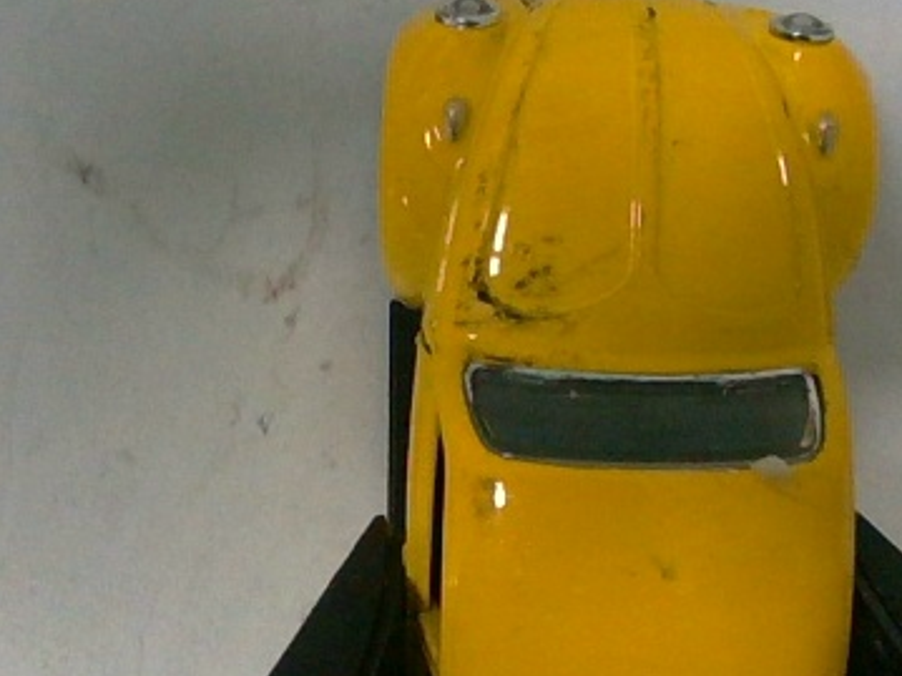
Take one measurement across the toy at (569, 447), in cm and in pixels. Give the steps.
Real span ~ 3.7 cm
Edges: (410, 447), (850, 447)
Span in the image = 850 - 410 = 440 px
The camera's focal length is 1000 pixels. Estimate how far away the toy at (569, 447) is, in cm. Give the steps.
Depth = focal length * real span / span in the image = 1000 * 3.7 / 440 = 8.4 cm
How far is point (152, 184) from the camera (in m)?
0.110
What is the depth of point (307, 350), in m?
0.113
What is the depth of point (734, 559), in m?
0.078
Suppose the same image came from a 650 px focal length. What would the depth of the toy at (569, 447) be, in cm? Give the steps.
Depth = focal length * real span / span in the image = 650 * 3.7 / 440 = 5.5 cm
